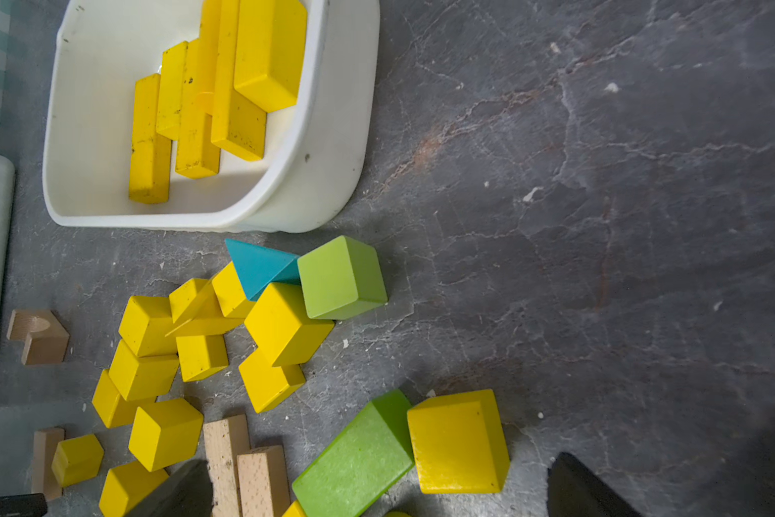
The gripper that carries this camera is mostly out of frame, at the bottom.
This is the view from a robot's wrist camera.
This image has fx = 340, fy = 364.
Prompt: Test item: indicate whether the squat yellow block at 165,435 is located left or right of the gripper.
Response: left

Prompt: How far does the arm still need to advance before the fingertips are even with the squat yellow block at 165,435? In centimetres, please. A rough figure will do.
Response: around 9 cm

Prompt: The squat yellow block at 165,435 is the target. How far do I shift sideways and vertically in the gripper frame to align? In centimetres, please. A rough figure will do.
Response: left 13 cm; down 8 cm

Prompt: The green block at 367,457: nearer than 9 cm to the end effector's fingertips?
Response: yes

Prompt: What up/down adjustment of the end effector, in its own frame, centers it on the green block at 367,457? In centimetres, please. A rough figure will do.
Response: down 3 cm

